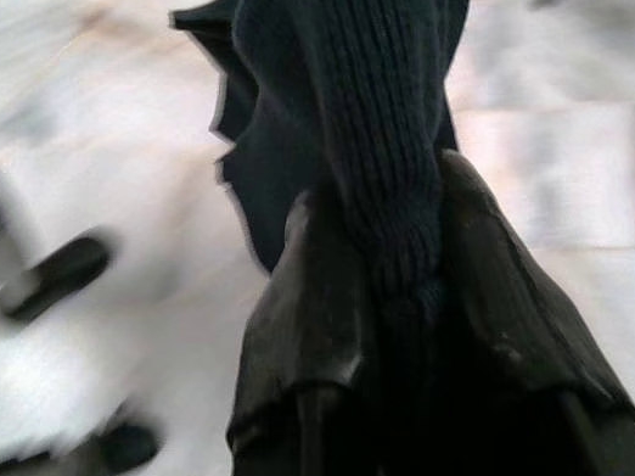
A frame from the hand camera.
Prompt: What distance separates point <410, 367> from the camera?
Response: 6.3 centimeters, roughly.

Prompt: What distance separates point <503, 143> from the camera?
Response: 89.5 centimeters, roughly.

Prompt: What distance separates point <391, 186> from the camera?
Response: 6.3 centimeters, roughly.

Prompt: What distance separates point <410, 77> from the camera?
Response: 6.2 centimeters, roughly.

Prompt: What distance separates point <127, 49> from the camera?
Response: 88.5 centimeters, roughly.

Prompt: What distance separates point <146, 68> from the camera?
Response: 88.0 centimeters, roughly.

